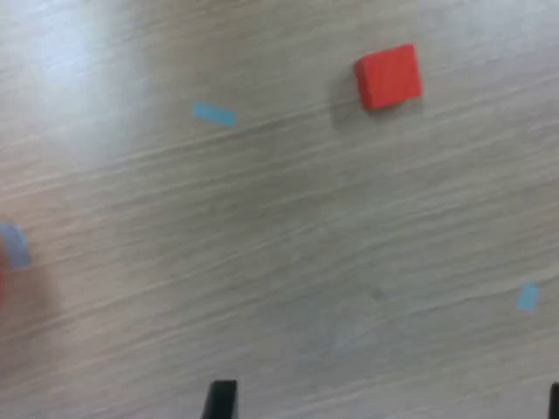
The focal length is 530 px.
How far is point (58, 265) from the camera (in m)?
0.29
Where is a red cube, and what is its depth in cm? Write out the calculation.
Pixel: (389, 80)
Edges: (358, 84), (418, 70)
Size in pixels = √((418 − 358)² + (84 − 70)²) = 62 px
True size ≈ 3.0 cm
Distance from the camera = focal length × true size ÷ size in pixels = 530 × 3.0 ÷ 62 = 25.6 cm
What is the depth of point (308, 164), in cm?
29.3
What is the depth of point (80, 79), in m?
0.28
